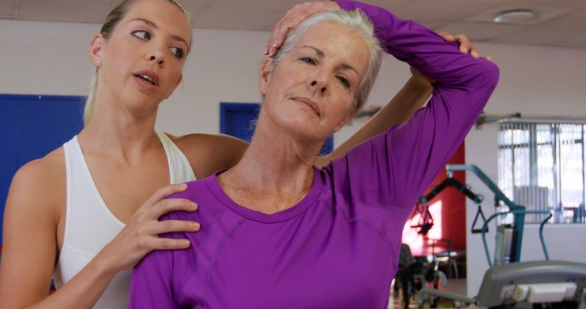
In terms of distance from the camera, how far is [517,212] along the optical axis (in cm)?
558

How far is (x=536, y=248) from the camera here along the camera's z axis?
6.96 metres

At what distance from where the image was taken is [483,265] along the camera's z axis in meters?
6.87

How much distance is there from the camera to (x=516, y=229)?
5680mm

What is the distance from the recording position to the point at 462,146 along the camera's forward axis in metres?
6.91

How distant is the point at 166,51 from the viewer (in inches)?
58.7

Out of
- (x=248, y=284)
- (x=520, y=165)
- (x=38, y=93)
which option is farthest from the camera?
(x=520, y=165)

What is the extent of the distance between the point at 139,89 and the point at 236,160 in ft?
1.12

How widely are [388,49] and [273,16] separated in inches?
174

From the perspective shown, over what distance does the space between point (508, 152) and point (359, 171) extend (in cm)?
591

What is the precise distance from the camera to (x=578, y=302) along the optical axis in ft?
15.4

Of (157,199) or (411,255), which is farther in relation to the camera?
(411,255)

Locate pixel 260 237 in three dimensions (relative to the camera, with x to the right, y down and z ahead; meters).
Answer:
(-0.05, 0.13, 1.23)

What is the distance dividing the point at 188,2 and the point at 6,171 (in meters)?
1.95

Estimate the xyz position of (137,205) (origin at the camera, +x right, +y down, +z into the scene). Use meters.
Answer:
(-0.31, 0.10, 1.48)

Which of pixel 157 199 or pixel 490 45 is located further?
pixel 490 45

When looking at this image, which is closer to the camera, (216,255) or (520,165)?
(216,255)

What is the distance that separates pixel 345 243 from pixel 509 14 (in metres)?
4.84

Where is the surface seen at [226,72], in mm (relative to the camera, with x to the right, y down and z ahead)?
(-555, -687, 6301)

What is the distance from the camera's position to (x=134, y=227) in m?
1.21

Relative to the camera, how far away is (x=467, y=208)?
6803 millimetres

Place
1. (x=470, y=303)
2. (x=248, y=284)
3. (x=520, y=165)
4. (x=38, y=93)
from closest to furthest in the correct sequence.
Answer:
(x=248, y=284) → (x=470, y=303) → (x=38, y=93) → (x=520, y=165)

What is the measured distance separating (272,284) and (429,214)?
4974 mm
